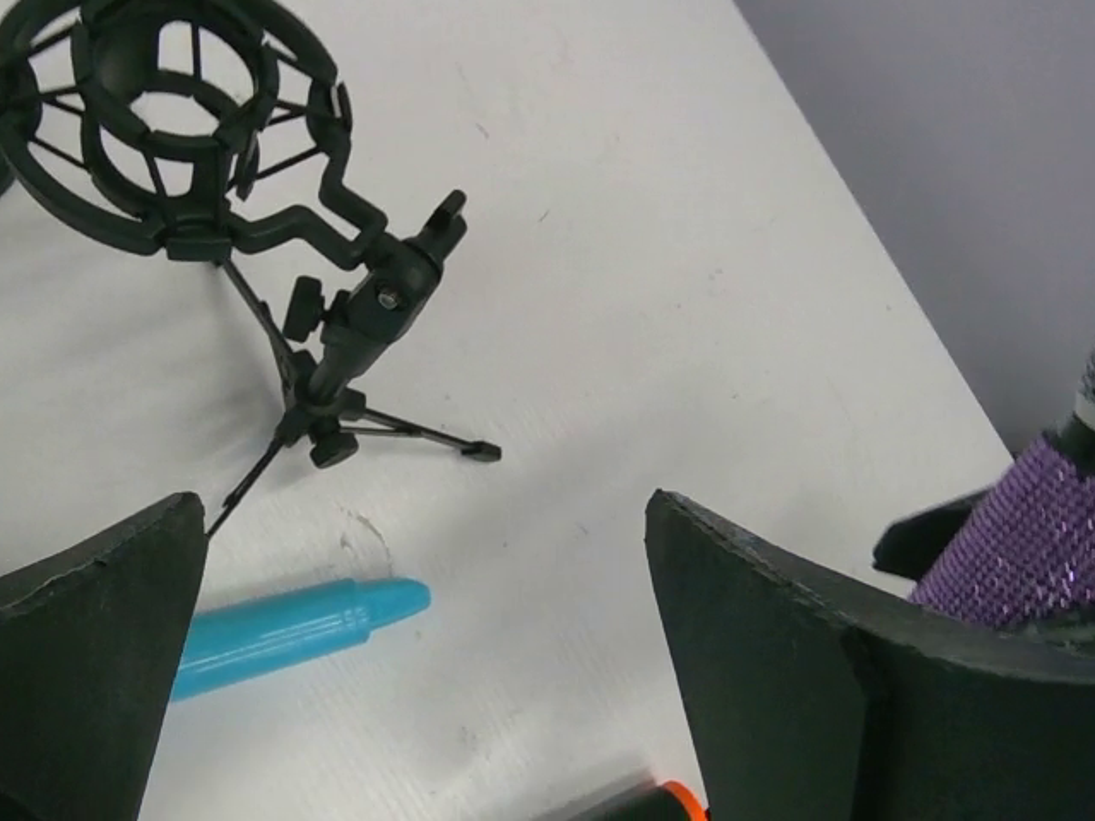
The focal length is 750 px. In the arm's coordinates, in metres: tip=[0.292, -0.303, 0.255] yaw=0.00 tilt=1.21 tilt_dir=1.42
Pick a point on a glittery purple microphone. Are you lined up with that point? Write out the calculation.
Glittery purple microphone: pixel (1044, 560)
Going straight down, the gripper lands at: (257, 590)
Gap right in the picture ≈ 0.144 m
Gap up in the picture ≈ -0.008 m (as if seen from straight overhead; perspective puts the point's pixel above the landing spot)
Picture right, in the arm's axes = (cos(yaw), sin(yaw)) = (cos(0.00), sin(0.00)) = (1.000, 0.000)
Picture up, in the arm's axes = (-sin(yaw), cos(yaw)) = (0.000, 1.000)
Move = gap right × picture right + gap up × picture up = 0.144 × (1.000, 0.000) + (-0.008) × (0.000, 1.000) = (0.144, -0.008) m
New position = tip + move = (0.292, -0.303) + (0.144, -0.008) = (0.436, -0.311) m
Distance to move = √(0.144² + (-0.008)²) = 0.144 m
Lined up (within 0.02 m)? 0.144 ≥ 0.02, so no
